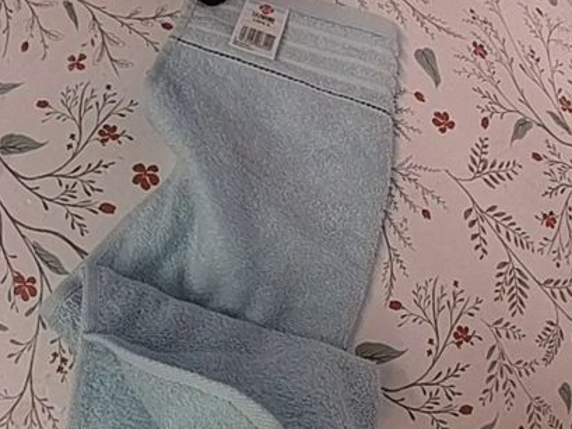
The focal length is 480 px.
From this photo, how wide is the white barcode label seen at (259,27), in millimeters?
31 millimetres.
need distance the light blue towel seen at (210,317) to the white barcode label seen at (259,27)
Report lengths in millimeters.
190 millimetres.
